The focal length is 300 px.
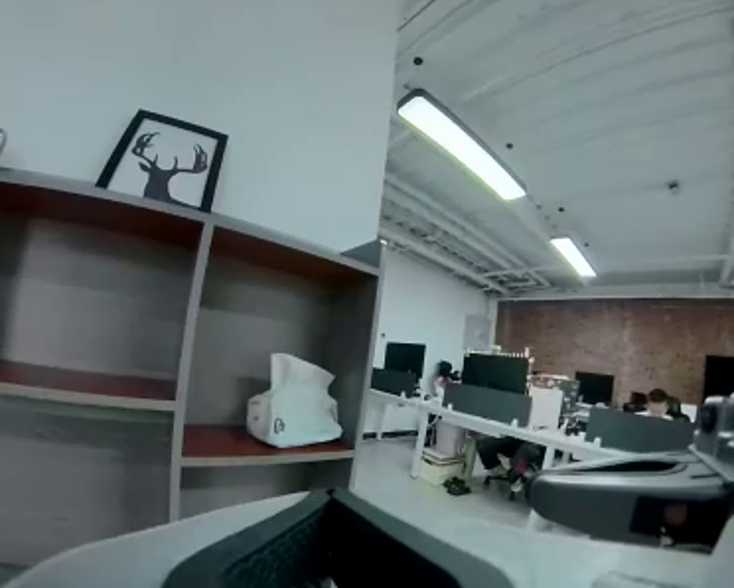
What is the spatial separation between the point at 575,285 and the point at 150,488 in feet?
18.241

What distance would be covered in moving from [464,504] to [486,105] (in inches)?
120.38

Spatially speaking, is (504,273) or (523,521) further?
(504,273)

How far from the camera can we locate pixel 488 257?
4315 millimetres

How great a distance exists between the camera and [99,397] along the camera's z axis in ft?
0.714

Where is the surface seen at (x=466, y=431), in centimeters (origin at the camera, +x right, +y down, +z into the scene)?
(103.1, 134.7, 273.9)

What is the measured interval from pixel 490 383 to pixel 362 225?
7.292 ft

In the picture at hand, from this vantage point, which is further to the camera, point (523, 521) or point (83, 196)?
point (523, 521)

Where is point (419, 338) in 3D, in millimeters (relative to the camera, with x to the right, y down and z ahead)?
(758, 626, 4240)

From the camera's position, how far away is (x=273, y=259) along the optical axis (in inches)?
16.81

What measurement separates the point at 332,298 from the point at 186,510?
1.450 feet

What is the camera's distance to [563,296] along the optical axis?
4.518m

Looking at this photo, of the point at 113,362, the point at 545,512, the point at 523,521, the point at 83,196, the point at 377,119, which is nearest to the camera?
the point at 545,512

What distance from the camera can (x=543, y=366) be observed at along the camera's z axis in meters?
4.531

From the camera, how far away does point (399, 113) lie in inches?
61.59

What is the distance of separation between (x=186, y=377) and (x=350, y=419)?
0.248m

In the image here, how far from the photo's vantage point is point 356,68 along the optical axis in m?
0.653

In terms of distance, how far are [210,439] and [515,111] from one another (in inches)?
98.19

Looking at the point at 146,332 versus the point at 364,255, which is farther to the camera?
the point at 364,255

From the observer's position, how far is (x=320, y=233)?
0.545m

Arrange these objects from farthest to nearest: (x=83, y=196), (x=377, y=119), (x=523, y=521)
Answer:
(x=523, y=521), (x=377, y=119), (x=83, y=196)

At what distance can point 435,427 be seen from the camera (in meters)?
3.116

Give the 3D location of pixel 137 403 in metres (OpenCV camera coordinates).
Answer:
(-0.236, 0.106, 0.239)
